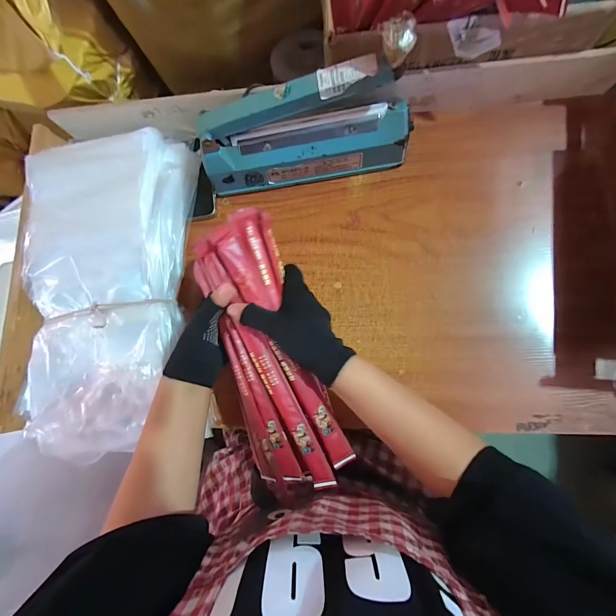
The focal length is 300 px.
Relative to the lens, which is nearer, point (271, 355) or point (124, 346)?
point (271, 355)

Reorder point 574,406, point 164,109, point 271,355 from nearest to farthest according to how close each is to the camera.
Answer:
point 271,355 < point 574,406 < point 164,109

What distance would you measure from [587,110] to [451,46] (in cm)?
25.8

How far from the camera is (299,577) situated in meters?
0.224

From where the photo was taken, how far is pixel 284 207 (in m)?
0.494

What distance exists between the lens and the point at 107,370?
0.399 meters

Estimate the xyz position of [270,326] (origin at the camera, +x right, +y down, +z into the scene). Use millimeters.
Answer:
(-43, 21, 341)

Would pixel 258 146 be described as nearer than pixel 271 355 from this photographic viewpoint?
No

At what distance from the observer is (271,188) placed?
0.498m

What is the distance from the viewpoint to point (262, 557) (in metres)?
0.243

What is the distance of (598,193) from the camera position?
43.9 cm

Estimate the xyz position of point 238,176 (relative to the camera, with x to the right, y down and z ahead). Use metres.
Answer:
(-0.107, -0.202, 0.467)

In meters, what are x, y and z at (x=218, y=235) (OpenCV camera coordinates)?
(-0.095, -0.078, 0.324)

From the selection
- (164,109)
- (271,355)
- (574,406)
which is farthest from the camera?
(164,109)

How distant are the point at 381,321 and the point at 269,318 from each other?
19.4 cm

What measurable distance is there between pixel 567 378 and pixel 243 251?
0.466 meters

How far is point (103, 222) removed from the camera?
0.439 meters

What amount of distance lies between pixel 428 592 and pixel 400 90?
578 millimetres

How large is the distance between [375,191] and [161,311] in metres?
0.379

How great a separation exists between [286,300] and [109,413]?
317 mm

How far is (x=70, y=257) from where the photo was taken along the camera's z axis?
0.437m

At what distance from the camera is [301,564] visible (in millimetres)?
235
